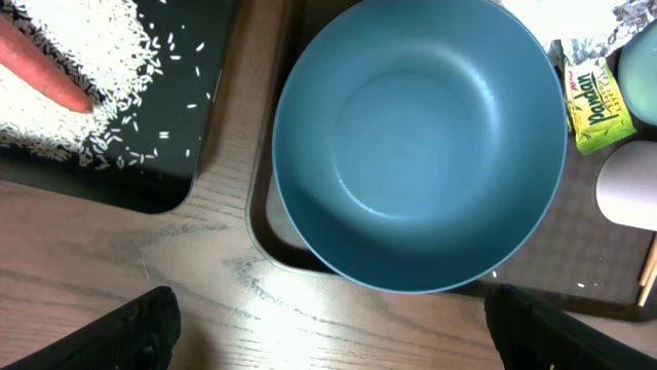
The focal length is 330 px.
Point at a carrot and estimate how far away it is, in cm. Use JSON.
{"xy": [24, 60], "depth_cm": 20.7}
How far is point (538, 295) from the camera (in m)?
0.305
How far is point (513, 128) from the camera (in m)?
0.254
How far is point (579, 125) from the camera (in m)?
0.262
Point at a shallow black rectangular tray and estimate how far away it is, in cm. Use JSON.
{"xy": [585, 251], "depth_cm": 30.3}
